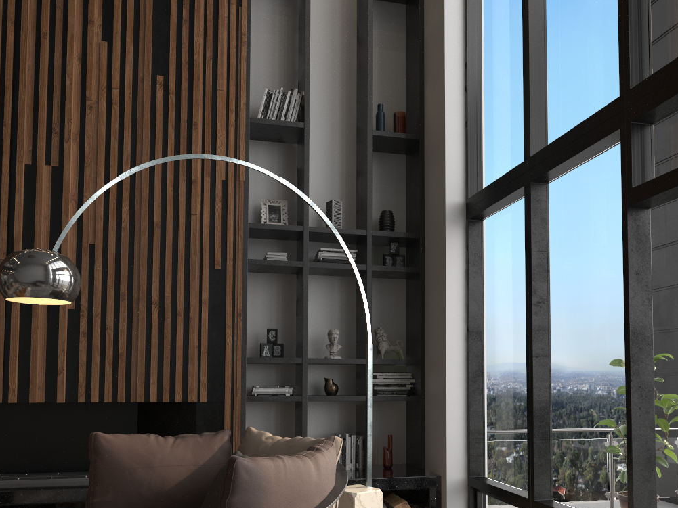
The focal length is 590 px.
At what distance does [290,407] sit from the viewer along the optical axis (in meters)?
4.69

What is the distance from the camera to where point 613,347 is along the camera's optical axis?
9.64ft

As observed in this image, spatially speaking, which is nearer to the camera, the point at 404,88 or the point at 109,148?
the point at 109,148

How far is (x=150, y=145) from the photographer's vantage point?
14.4 feet

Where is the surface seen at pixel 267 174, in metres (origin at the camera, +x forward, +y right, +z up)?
(3.35, -0.39, 0.43)

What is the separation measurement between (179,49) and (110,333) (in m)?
2.11

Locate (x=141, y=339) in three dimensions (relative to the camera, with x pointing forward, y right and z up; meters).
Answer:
(4.06, -1.36, -0.59)

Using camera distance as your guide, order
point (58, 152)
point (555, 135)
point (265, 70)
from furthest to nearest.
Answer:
point (265, 70) > point (58, 152) > point (555, 135)

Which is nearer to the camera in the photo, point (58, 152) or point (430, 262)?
point (58, 152)

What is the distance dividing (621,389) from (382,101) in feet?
11.1

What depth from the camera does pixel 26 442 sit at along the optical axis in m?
4.17

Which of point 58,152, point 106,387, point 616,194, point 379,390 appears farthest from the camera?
point 379,390

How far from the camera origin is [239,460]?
2.02 meters

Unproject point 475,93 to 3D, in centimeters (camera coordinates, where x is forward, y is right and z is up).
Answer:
(472, 103, 119)

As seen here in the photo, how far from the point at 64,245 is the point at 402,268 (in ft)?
8.14

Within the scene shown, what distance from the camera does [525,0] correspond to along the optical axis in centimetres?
396

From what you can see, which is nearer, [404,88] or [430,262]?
[430,262]

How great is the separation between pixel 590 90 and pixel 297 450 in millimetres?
2471

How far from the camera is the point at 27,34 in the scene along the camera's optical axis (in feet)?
14.2

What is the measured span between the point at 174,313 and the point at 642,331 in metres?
2.95

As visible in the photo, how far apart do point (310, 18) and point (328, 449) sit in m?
4.06

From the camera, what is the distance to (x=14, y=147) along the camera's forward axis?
4.17 metres

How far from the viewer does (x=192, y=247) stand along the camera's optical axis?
4.28 m
